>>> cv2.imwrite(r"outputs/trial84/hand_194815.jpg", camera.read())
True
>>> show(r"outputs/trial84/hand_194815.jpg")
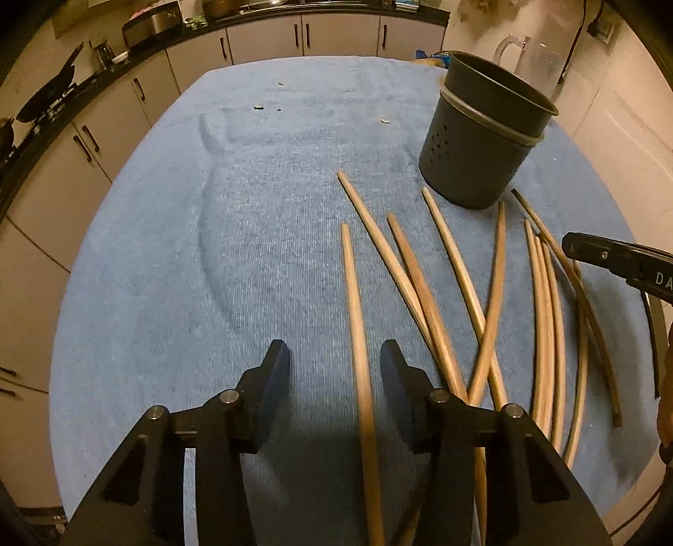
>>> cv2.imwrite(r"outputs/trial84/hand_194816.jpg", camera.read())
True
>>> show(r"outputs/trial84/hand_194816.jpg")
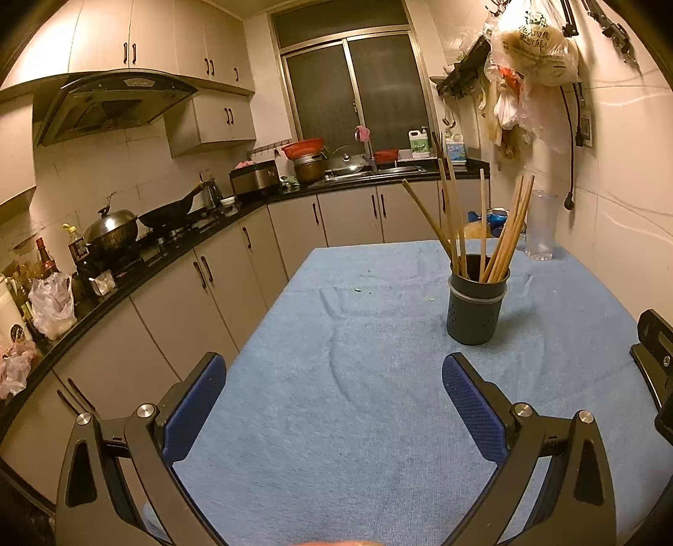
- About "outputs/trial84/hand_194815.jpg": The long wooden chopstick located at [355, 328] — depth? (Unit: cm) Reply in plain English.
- From the look of it, the long wooden chopstick located at [355, 328] is 12.7 cm from the camera.
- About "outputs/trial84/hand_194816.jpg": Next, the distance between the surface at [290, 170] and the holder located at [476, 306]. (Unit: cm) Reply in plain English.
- In the real scene, the surface at [290, 170] and the holder located at [476, 306] are separated by 204.4 cm, point to point.
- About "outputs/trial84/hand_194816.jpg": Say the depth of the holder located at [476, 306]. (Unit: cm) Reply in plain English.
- From where the picture was taken, the holder located at [476, 306] is about 28.1 cm away.
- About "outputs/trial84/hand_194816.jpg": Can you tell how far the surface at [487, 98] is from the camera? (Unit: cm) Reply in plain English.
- The surface at [487, 98] is at a depth of 85.7 cm.
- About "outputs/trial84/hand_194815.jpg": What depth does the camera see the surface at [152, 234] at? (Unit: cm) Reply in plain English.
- Seen from the camera, the surface at [152, 234] lies at a depth of 15.7 cm.
